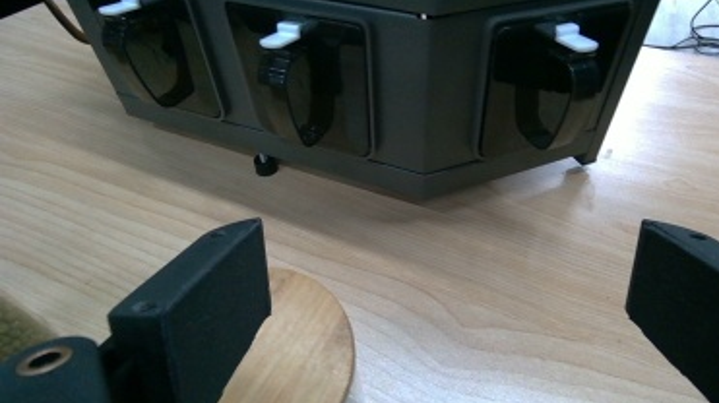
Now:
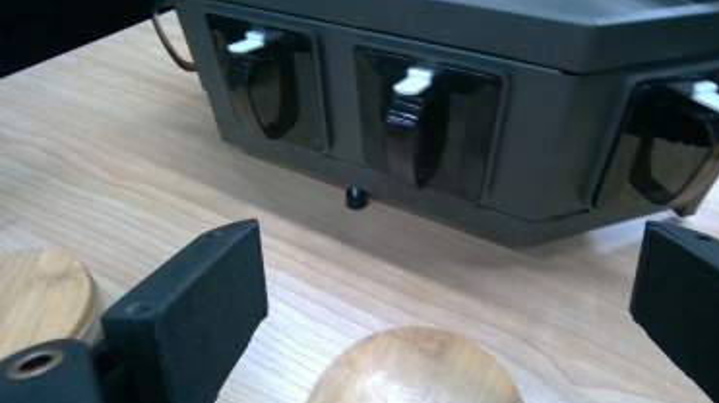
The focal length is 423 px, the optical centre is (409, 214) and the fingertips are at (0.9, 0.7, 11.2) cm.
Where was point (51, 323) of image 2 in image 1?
out of view
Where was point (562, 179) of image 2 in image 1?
[445, 129]
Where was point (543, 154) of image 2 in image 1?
[418, 103]
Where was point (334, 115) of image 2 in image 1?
[223, 78]
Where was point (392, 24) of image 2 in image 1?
out of view
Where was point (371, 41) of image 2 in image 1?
out of view
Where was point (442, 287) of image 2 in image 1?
[345, 245]
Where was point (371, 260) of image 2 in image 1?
[277, 224]
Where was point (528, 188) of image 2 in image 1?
[412, 140]
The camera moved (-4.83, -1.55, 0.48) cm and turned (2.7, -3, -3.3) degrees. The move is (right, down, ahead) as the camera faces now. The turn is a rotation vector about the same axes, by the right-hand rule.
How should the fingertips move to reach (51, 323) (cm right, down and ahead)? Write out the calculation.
In image 1: out of view, so can't triangulate
Depth ≈ 14.8 cm
Right of the camera ≈ -12.7 cm
Down from the camera ≈ 3.9 cm
Offset = (right, down, depth) - fingertips = (-12.7, 3.9, 14.8) - (0.9, 0.7, 11.2) = (-13.6, 3.2, 3.6) cm
Between the fingers? no
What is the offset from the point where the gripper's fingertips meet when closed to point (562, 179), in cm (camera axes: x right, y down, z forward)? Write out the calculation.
In image 1: (445, 129)
Lens distortion: small
Corrected for the turn = (445, 129) rotated by (-2.7, 3, 3.3) degrees = (471, 152)
Parallax in x = 471 - 562 = -91 px
Pixels from centre = 471 - 409 = 62 px
Depth = (focal length · move right - pixels from centre · move ahead) / parallax = (423 · (-4.83) - 62 · 0.48) / (-91) = (-2043.09 - 29.76) / (-91) = -2072.85 / (-91) = 22.8 cm
Right of the camera = (x - centre x) · depth / focal length = (562 - 409) · 22.8 / 423 = 8.2 cm
Down from the camera = (y - centre y) · depth / focal length = (179 - 214) · 22.8 / 423 = -1.9 cm
Offset = (right, down, depth) - fingertips = (8.2, -1.9, 22.8) - (0.9, 0.7, 11.2) = (7.3, -2.6, 11.6) cm
Between the fingers? no
